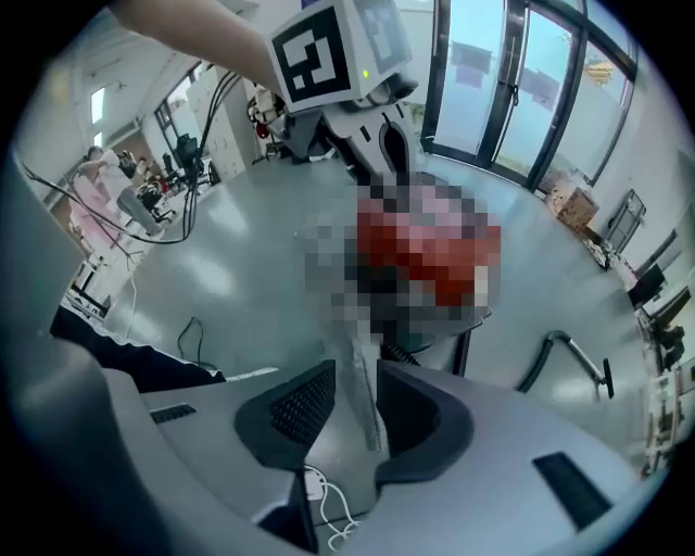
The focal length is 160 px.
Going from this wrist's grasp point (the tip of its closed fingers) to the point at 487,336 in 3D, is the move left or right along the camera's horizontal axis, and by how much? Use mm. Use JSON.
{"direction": "right", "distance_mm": 528}

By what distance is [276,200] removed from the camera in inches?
41.45

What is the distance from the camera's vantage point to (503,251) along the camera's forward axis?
759 millimetres

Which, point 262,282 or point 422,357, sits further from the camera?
point 262,282

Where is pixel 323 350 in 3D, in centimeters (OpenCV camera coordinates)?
(-9.2, 21.9, 50.1)

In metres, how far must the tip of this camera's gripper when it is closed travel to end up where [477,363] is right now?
0.621

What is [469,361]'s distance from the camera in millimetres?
471

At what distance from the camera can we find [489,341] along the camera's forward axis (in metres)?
0.502

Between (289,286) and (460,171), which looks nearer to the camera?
(289,286)

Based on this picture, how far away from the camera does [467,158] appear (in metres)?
1.612

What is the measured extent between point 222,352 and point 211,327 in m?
0.130

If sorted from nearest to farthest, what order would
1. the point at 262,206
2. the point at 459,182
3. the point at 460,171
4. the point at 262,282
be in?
1. the point at 262,282
2. the point at 262,206
3. the point at 459,182
4. the point at 460,171

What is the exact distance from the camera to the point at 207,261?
74.6cm

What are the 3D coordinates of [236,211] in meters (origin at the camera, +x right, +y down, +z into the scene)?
(-0.859, -0.524, 1.026)

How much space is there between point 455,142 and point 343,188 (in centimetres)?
183.9

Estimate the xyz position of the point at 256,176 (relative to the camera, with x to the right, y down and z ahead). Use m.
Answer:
(-1.006, -1.116, 1.435)

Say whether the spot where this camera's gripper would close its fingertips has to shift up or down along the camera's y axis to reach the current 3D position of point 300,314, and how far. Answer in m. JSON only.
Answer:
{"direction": "down", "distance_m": 0.064}

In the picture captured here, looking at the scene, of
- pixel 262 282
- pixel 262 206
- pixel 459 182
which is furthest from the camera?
pixel 459 182

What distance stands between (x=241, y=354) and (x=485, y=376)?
85.9cm

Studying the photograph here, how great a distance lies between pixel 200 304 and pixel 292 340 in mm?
508

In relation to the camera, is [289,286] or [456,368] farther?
[289,286]

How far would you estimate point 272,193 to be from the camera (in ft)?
3.697

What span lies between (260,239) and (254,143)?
252.3cm

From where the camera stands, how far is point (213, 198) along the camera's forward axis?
1.260 meters

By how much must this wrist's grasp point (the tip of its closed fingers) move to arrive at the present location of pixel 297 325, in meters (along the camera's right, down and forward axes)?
(-0.182, 0.098, 0.439)

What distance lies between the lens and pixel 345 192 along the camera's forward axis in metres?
1.036

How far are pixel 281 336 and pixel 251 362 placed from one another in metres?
0.140
